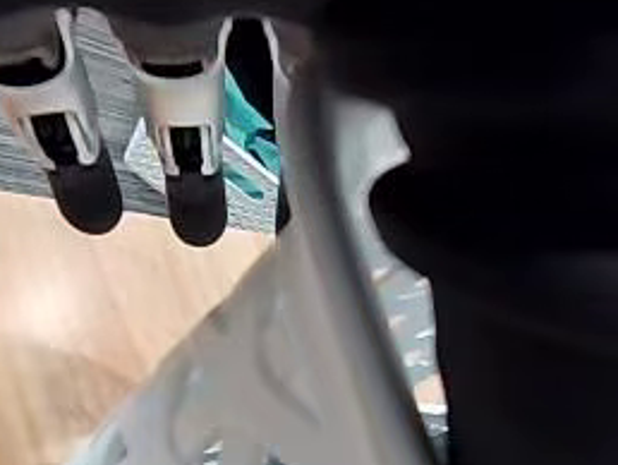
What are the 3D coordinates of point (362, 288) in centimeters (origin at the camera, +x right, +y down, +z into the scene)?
(0.5, 0.6, 7.0)

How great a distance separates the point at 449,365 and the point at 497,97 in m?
0.02

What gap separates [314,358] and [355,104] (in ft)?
0.08

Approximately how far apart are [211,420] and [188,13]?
0.146ft

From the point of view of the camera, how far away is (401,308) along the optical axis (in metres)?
0.13

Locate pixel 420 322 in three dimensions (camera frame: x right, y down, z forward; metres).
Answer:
(0.019, 0.016, 0.129)

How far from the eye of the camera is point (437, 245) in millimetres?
56

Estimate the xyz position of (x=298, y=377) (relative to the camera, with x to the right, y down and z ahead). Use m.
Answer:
(-0.001, 0.015, 0.073)

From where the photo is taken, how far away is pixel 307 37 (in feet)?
0.22

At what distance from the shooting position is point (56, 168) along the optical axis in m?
0.17

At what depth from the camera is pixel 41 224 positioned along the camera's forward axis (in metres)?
0.22

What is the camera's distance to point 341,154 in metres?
0.07

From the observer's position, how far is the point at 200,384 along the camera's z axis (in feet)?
0.29

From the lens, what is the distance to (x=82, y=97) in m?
0.16

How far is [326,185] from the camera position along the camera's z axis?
6.9 centimetres

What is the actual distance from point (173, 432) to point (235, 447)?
0.046 feet
